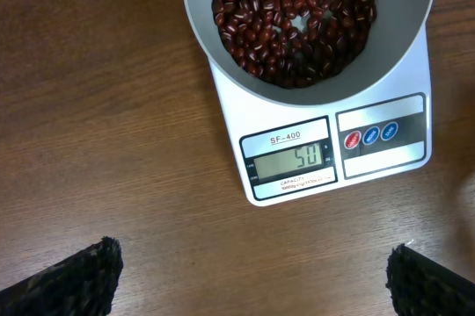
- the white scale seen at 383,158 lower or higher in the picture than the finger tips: higher
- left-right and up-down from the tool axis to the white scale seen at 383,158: 0.098 meters to the right, 0.027 meters down
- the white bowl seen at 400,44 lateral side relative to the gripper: right
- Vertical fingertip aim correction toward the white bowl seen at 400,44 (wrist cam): up
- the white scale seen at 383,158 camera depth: 0.225 meters
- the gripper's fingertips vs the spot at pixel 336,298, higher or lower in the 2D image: higher
